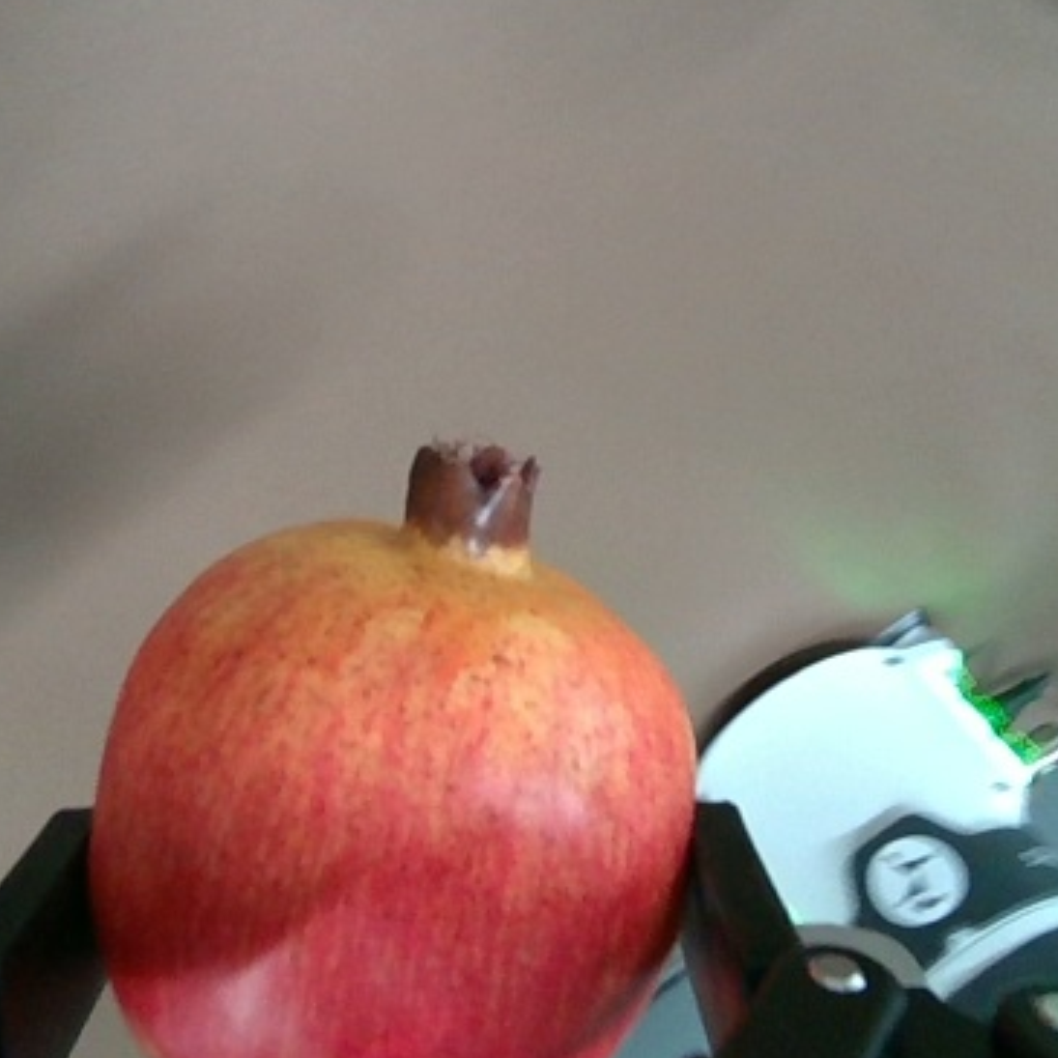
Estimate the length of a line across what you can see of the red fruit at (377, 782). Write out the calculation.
Real size ≈ 7.1 cm
Edges: (100, 782), (691, 782)
Size in pixels = 691 − 100 = 591 px
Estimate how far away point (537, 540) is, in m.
0.445
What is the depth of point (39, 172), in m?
0.292
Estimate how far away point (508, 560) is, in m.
0.142
